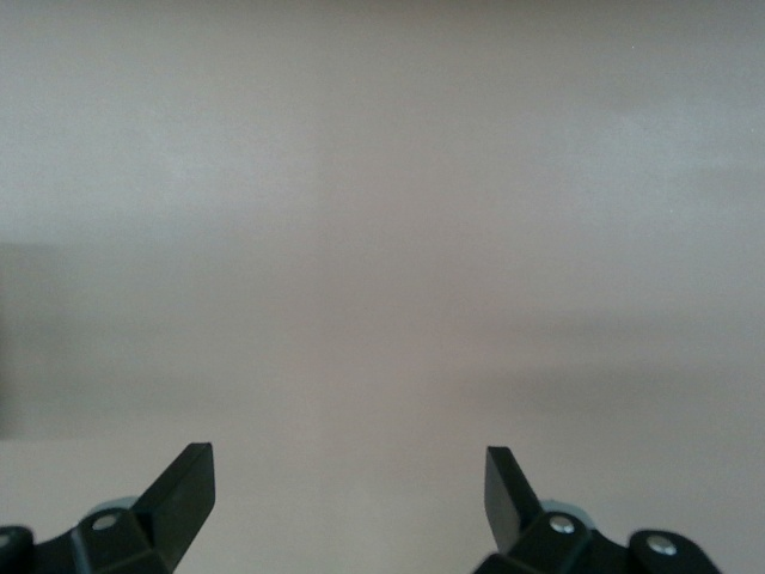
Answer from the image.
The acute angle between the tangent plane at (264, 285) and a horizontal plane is 0 degrees.
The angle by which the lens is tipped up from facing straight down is 8 degrees.
